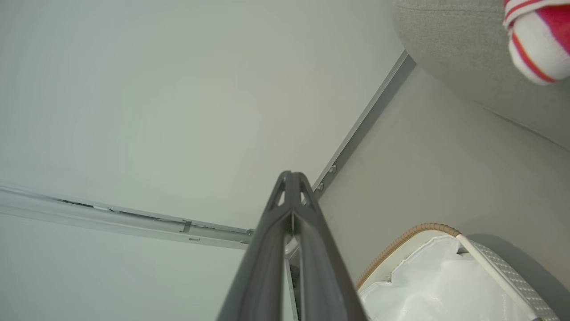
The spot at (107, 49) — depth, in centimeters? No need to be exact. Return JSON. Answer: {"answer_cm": 49}
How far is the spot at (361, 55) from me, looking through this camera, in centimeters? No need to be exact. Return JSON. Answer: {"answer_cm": 60}
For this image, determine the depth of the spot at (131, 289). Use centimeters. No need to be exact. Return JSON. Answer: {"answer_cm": 58}
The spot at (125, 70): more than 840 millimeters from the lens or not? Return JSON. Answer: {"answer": false}
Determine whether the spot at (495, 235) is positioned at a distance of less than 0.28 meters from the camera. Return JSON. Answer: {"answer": false}
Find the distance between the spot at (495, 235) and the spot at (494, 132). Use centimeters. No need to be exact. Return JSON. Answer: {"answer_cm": 20}
